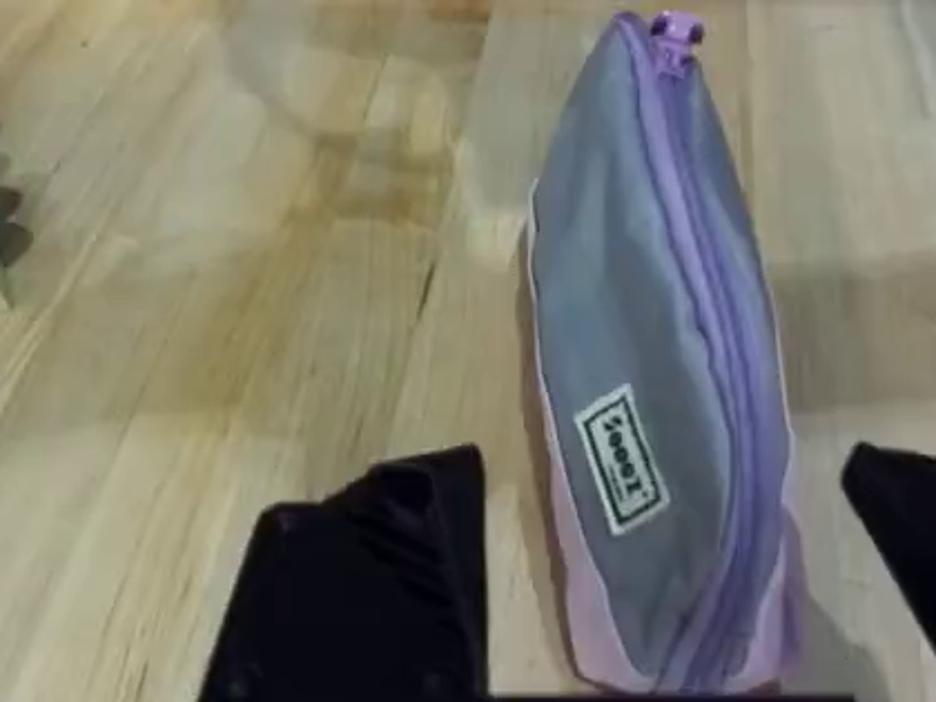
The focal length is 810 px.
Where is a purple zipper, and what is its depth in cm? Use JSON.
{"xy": [716, 335], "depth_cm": 20.7}
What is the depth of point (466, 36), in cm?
41.8
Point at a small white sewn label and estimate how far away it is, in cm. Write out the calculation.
Location: (618, 431)
Edges: (601, 396), (640, 519)
Span in pixels = sqrt((640 - 601)^2 + (519 - 396)^2) = 129 px
Physical span ≈ 3.8 cm
Depth = focal length * physical span / span in pixels = 810 * 3.8 / 129 = 23.9 cm
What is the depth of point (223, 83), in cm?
38.8
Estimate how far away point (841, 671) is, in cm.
25.4
